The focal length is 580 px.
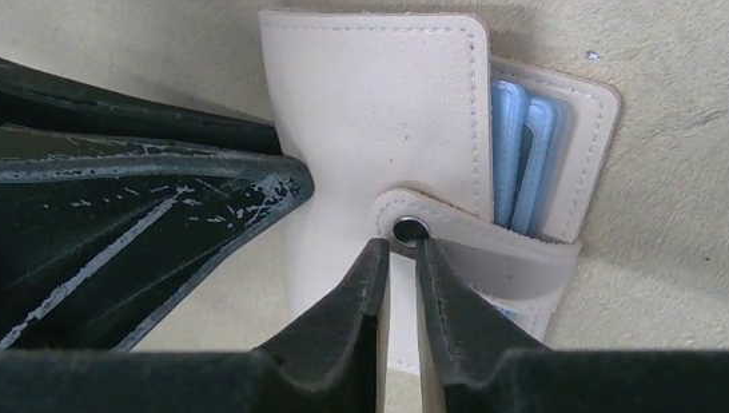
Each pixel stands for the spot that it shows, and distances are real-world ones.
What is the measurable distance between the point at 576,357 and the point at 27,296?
0.132 m

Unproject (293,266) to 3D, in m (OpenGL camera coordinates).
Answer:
(-0.022, -0.019, -0.185)

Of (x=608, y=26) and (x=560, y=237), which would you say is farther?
(x=560, y=237)

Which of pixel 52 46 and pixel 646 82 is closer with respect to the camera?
pixel 646 82

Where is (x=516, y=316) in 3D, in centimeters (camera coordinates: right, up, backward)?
(4.1, -3.0, -15.6)

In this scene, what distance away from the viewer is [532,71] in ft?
0.432

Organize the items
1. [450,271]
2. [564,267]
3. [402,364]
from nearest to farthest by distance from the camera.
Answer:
[450,271]
[564,267]
[402,364]

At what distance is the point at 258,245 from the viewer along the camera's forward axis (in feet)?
0.680

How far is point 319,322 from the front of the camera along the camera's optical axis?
0.092 metres

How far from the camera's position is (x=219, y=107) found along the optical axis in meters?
0.184

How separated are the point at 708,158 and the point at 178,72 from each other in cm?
15.1

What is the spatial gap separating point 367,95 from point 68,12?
0.117 m

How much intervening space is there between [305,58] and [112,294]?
73 millimetres

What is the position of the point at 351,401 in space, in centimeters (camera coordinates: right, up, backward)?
(-0.1, -2.2, -6.6)

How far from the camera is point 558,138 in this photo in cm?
13.3

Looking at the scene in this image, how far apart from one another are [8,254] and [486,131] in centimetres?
10.6

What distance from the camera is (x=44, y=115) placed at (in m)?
0.137

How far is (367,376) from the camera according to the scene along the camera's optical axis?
0.279ft

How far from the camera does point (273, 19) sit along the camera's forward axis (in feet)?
0.473

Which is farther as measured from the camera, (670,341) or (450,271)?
(670,341)

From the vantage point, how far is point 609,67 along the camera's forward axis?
0.407 ft

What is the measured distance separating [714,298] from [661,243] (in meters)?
0.020

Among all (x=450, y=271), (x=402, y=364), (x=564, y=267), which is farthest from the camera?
(x=402, y=364)
